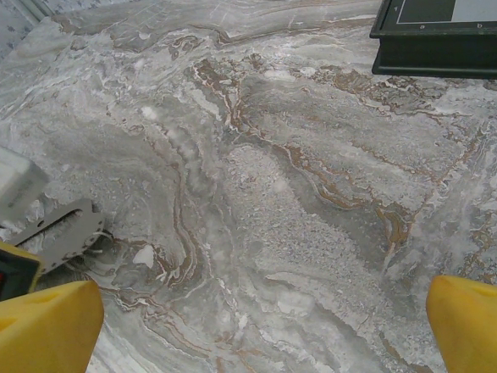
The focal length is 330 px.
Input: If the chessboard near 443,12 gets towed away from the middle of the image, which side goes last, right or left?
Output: left
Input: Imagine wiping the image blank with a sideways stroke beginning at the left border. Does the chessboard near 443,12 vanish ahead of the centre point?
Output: no
